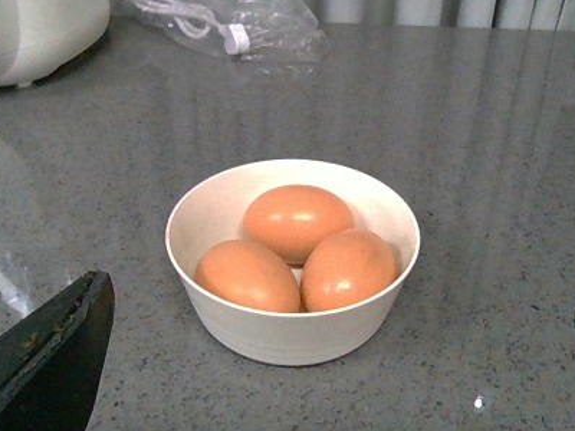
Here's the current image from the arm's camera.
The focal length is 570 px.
Q: When sorting by increasing size, is it an error if the egg at x=351, y=266 comes earlier than the white bowl at x=207, y=216? Answer in JSON.
A: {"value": "no"}
Q: If a list named the white bowl at x=207, y=216 as the bulky one and the egg at x=351, y=266 as the compact one, would the list contain an error? Answer in JSON.
A: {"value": "no"}
